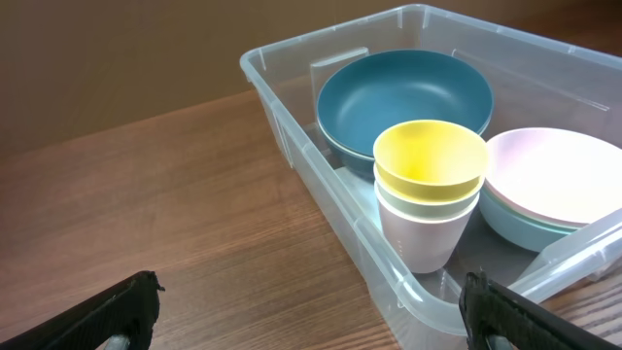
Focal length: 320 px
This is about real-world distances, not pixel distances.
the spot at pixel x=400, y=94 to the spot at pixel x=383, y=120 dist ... 4.6 centimeters
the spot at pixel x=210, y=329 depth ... 27.9 centimeters
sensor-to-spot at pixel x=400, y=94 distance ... 42.6 centimeters
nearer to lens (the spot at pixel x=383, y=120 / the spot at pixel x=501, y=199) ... the spot at pixel x=501, y=199
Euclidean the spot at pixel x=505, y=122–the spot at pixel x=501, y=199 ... 16.4 centimeters
